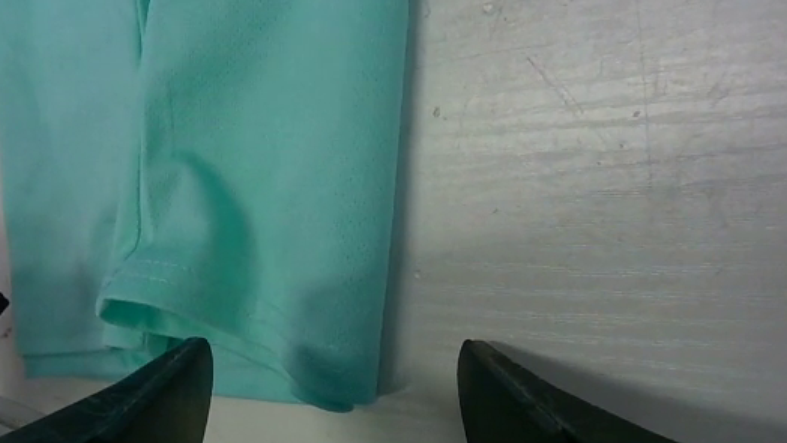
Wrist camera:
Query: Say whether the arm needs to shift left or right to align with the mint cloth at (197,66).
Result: The lateral correction needed for the mint cloth is to the left.
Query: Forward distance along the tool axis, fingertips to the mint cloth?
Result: The forward offset of the mint cloth from the gripper's fingertips along the tool axis is 3.8 inches.
